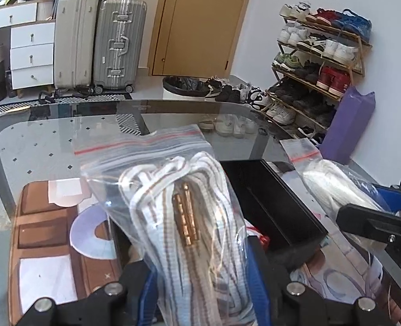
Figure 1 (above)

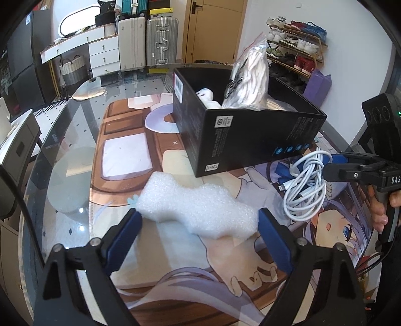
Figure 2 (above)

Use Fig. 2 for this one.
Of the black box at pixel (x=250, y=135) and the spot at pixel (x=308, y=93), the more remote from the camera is the spot at pixel (x=308, y=93).
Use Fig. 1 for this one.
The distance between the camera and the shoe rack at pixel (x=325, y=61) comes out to four feet.
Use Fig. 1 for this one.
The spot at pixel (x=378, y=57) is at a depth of four feet.
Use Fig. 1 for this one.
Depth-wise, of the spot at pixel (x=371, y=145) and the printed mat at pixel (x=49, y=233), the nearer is the printed mat at pixel (x=49, y=233).
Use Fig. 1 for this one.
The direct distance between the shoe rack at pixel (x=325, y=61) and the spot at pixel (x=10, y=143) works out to six feet.
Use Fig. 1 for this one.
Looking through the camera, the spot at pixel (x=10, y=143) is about one foot away.
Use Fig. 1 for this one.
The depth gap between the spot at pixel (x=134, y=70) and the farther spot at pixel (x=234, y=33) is two feet.
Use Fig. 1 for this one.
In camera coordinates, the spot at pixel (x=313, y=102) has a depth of five feet.
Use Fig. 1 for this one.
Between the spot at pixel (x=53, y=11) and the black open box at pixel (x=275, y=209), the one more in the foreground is the black open box at pixel (x=275, y=209).
